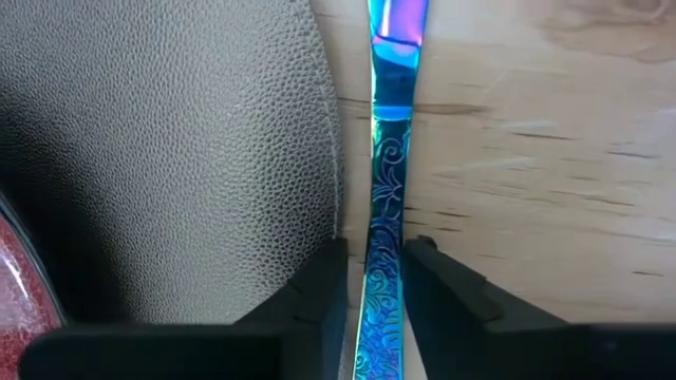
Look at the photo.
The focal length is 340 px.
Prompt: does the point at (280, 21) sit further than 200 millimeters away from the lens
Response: no

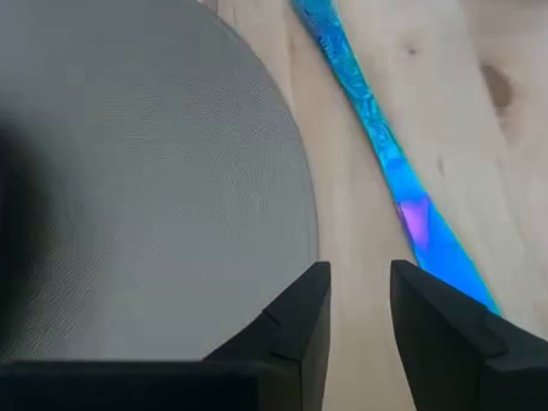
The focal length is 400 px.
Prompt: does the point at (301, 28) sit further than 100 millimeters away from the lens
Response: yes

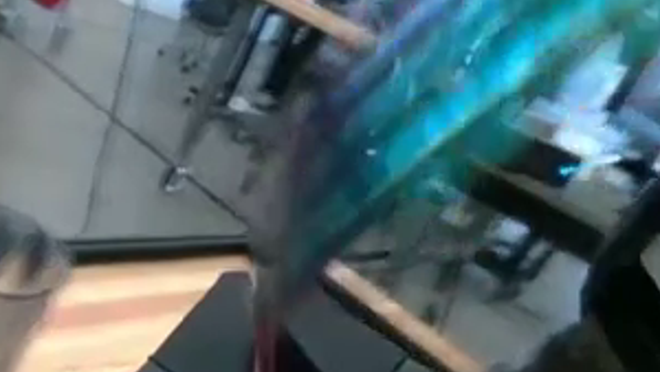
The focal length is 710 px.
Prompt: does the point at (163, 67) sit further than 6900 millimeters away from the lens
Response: no

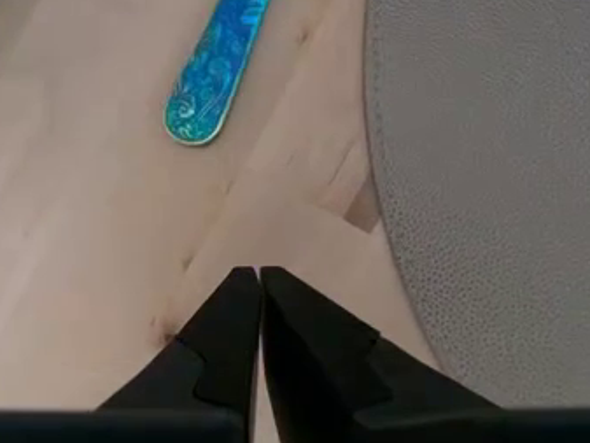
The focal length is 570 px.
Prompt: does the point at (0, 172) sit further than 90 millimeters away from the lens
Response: yes

